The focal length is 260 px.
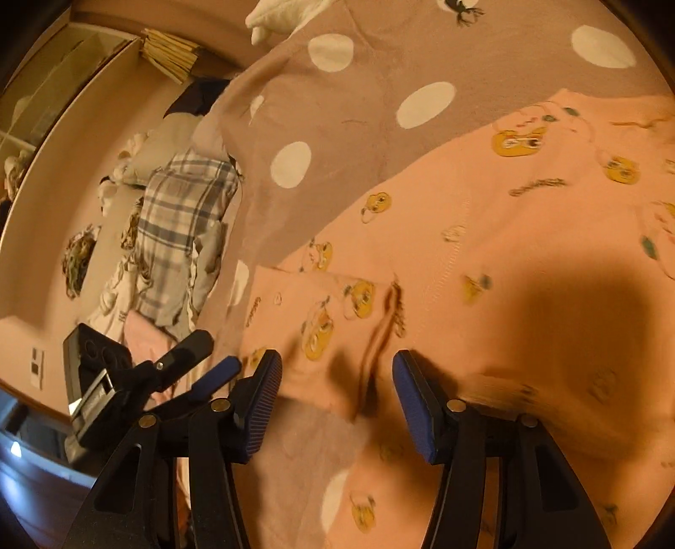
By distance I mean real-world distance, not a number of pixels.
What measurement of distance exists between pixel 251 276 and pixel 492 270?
0.932 feet

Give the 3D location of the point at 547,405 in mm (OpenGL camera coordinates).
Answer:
(75, -41, -63)

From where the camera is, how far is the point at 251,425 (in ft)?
0.235

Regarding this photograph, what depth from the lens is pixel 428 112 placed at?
17.4 centimetres

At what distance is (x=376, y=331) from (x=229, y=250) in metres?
0.438

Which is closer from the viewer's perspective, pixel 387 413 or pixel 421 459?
pixel 421 459

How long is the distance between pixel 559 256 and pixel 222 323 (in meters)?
0.381

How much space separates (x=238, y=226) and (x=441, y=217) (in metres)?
0.457

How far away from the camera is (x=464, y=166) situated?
125 millimetres

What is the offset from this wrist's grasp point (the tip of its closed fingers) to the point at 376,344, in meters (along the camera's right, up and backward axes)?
(0.019, 0.009, 0.000)

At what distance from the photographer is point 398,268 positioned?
5.56 inches

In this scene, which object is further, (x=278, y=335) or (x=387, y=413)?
(x=278, y=335)

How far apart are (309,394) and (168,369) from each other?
88mm

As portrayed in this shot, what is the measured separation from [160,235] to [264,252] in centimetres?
52.0

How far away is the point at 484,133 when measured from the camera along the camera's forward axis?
0.394 feet

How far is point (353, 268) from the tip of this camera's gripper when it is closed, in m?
0.073

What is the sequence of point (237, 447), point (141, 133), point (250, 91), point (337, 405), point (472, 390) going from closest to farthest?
point (237, 447) < point (472, 390) < point (337, 405) < point (250, 91) < point (141, 133)

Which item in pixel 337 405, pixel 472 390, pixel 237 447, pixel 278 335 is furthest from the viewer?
pixel 278 335

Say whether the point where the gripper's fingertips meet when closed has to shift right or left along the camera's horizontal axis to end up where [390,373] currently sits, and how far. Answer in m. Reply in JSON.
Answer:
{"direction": "right", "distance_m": 0.025}

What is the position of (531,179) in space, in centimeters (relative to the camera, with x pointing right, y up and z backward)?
(9.5, 5.5, -9.3)

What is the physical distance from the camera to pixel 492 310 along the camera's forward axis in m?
0.092

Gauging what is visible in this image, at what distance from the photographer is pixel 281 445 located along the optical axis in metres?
0.170

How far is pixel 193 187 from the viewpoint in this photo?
0.655m

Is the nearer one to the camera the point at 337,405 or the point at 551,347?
the point at 551,347

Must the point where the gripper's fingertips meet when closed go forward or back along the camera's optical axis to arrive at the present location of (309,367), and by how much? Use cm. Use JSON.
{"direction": "forward", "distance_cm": 3.6}

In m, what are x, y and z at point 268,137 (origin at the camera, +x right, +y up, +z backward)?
(-0.101, 0.228, -0.330)

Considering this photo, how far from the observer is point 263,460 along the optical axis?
7.03 inches
